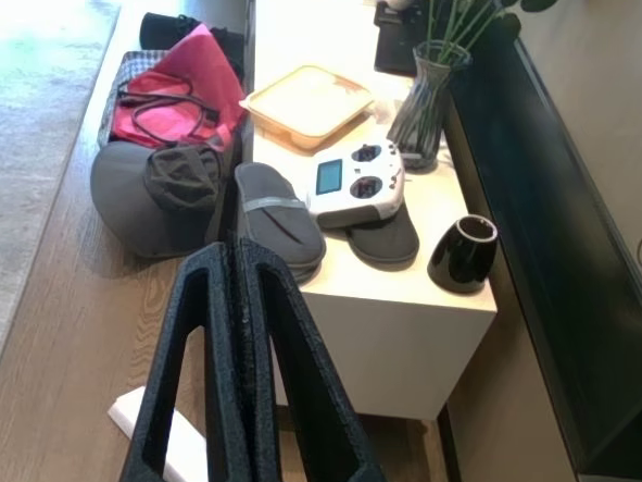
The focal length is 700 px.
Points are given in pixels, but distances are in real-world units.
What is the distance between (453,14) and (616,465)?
0.77 m

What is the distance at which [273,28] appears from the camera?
5.644ft

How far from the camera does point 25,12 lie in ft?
7.91

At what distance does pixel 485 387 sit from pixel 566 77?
0.52 meters

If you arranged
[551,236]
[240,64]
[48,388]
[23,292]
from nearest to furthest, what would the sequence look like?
[551,236] < [48,388] < [23,292] < [240,64]

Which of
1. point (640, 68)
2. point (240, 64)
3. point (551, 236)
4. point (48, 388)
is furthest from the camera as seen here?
point (240, 64)

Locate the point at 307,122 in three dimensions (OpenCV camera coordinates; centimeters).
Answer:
(-3.3, -22.4, 137.1)

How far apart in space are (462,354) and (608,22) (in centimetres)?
53.5

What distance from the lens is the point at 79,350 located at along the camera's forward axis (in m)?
1.39

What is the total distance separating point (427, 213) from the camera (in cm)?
128.7

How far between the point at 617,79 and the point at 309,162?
50.0 centimetres

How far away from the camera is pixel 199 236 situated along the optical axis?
65.17 inches

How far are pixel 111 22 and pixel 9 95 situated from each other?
582mm

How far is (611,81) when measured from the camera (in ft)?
3.56

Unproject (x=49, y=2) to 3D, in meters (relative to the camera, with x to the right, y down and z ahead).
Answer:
(-1.004, -0.887, 2.497)

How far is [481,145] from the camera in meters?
1.43

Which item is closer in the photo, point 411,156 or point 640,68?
point 640,68

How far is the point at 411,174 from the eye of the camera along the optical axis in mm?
1387

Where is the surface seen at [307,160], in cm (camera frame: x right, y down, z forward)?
(-3.2, -14.8, 133.2)

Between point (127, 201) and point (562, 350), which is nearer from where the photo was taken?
point (562, 350)

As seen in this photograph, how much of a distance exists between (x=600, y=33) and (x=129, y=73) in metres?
1.24

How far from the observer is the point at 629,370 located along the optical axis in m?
0.96

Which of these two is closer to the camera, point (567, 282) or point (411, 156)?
point (567, 282)
